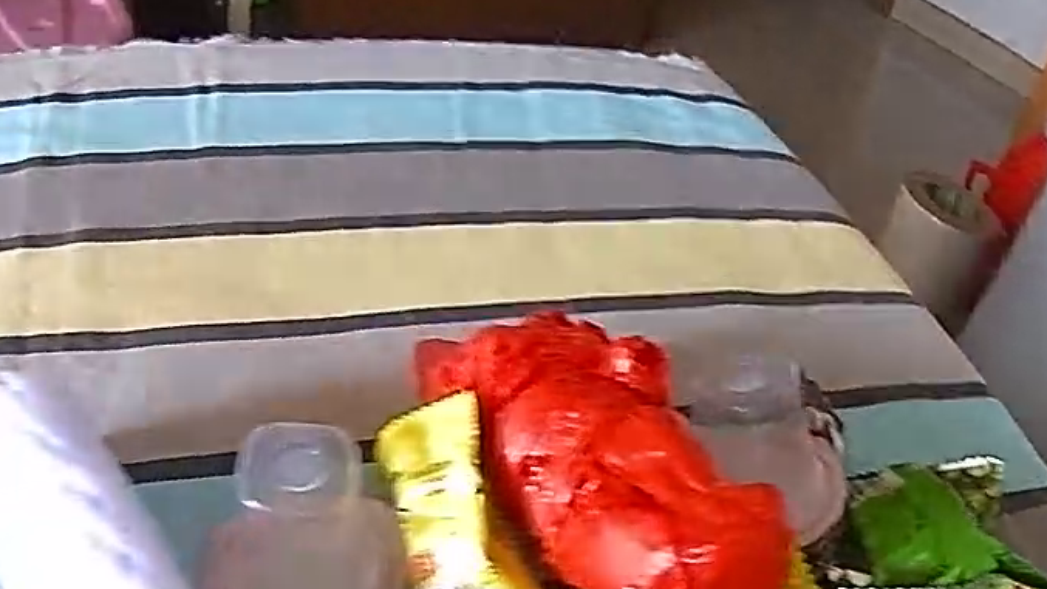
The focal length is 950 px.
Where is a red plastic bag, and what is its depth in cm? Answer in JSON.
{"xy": [624, 507], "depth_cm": 18.2}
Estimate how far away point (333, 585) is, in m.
0.219
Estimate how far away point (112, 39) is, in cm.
78.2
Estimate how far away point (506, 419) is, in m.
0.210
